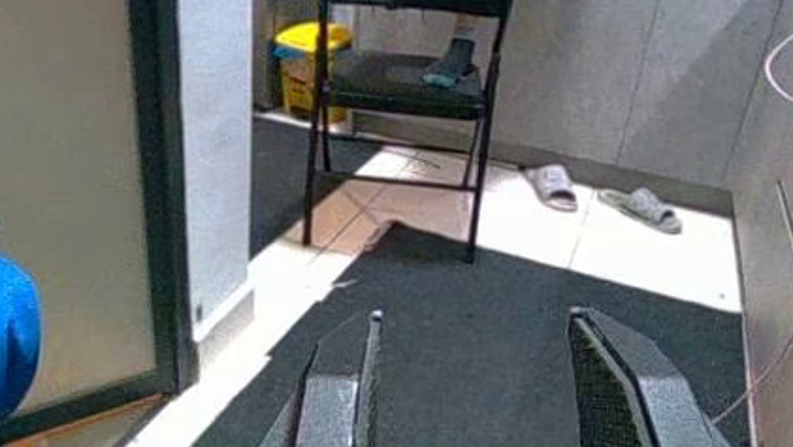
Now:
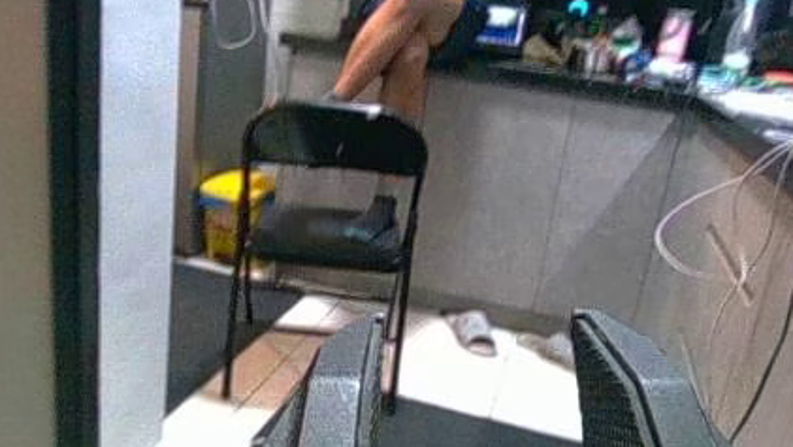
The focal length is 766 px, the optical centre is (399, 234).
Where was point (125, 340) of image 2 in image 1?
[209, 178]
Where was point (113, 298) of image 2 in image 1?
[196, 135]
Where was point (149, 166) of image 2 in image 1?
out of view
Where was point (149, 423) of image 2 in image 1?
[235, 262]
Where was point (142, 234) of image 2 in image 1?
[221, 70]
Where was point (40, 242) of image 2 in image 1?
[122, 74]
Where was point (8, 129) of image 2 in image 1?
out of view
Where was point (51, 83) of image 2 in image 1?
out of view
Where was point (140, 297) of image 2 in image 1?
[222, 135]
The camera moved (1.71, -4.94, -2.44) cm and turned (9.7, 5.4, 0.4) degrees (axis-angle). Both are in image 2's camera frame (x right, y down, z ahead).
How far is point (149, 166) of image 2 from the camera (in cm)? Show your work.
In image 1: out of view, so can't triangulate
Depth ≈ 113.4 cm
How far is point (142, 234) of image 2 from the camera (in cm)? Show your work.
In image 1: (221, 70)
Lens distortion: small
With the camera's turn undone = (221, 70) rotated by (-9.7, -5.4, -0.4) degrees = (147, 201)
Shift in y = 201 - 234 = -33 px
Pixels from centre = 201 - 234 = -33 px
Depth = (focal length · move down - pixels from centre · move ahead) / shift = (766 · (-4.94) - (-33) · (-2.44)) / (-33) = (-3784.04 - 80.52) / (-33) = -3864.56 / (-33) = 117.1 cm
